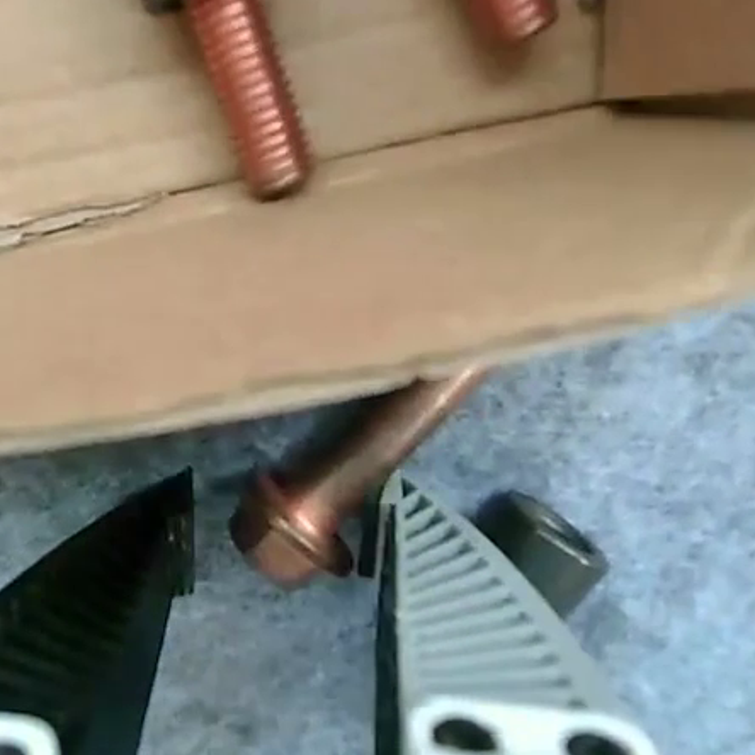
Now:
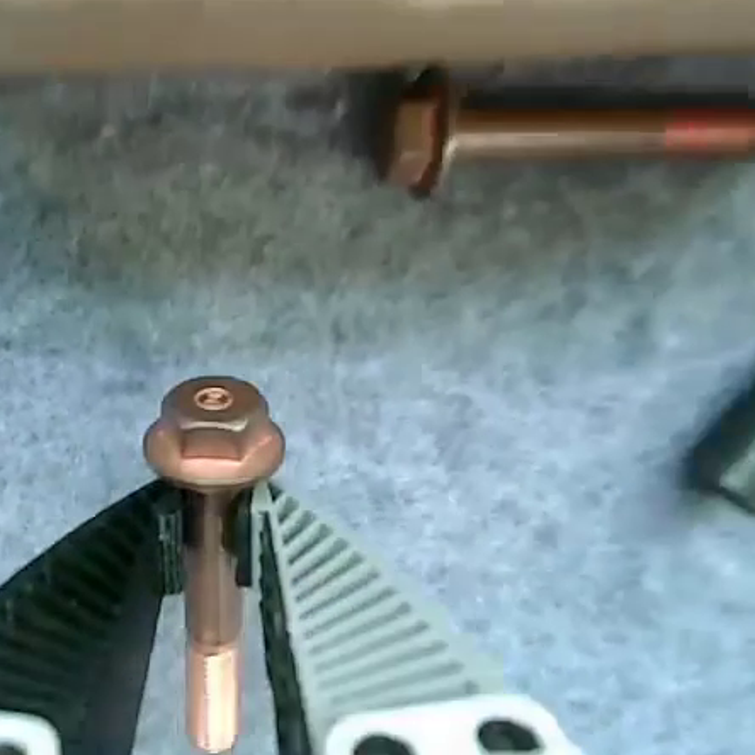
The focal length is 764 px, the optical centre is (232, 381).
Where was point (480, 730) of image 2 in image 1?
on the gripper
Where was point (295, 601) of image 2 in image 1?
on the gripper
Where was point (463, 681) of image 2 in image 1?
on the gripper
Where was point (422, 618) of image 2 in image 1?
on the gripper
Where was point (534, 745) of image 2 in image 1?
on the gripper
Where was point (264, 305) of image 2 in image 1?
out of view
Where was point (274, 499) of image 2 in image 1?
on the gripper
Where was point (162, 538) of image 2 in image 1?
on the gripper
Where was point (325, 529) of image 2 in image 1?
on the gripper
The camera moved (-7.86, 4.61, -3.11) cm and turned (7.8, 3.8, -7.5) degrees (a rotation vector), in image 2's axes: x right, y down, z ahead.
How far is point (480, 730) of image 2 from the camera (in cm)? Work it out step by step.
Match in image 1: it moves with the camera, so can't triangulate
Estimated depth ≈ 7.5 cm
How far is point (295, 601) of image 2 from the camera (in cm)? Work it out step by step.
Match in image 1: it moves with the camera, so can't triangulate
Estimated depth ≈ 9.4 cm
